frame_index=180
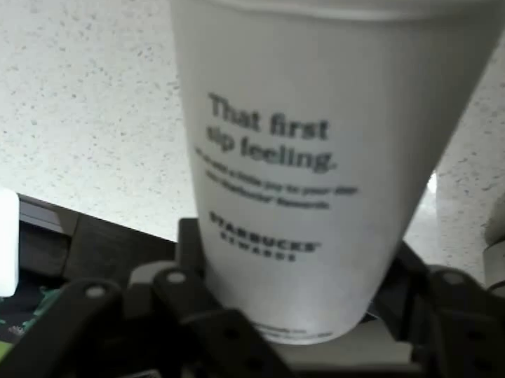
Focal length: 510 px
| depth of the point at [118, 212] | 39.8 cm |
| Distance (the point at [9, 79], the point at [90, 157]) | 7.8 cm |
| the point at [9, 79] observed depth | 27.4 cm |
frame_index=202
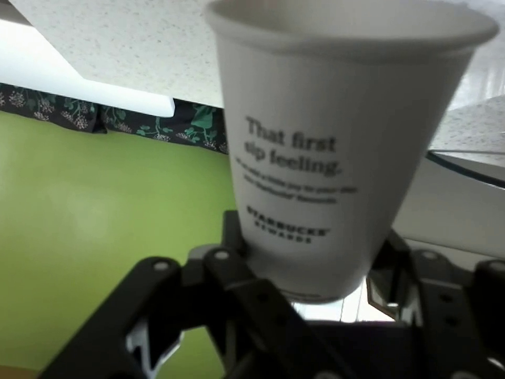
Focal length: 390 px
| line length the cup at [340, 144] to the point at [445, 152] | 39.9 cm |
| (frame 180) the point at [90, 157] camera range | 33.5 cm |
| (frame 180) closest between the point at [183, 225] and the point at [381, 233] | the point at [381, 233] |
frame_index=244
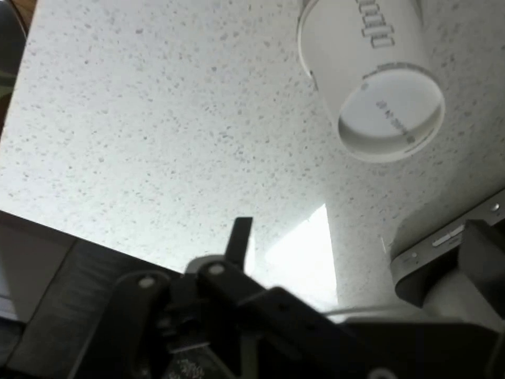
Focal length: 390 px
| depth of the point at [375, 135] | 19.2 cm |
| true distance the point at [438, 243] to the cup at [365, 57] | 24.2 cm |
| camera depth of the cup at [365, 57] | 17.7 cm |
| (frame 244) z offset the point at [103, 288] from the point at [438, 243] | 88.1 cm |
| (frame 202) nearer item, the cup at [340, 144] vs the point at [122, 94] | the cup at [340, 144] |
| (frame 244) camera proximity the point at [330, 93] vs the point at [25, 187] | the point at [330, 93] |
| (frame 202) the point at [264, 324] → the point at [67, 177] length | 227.5 cm |
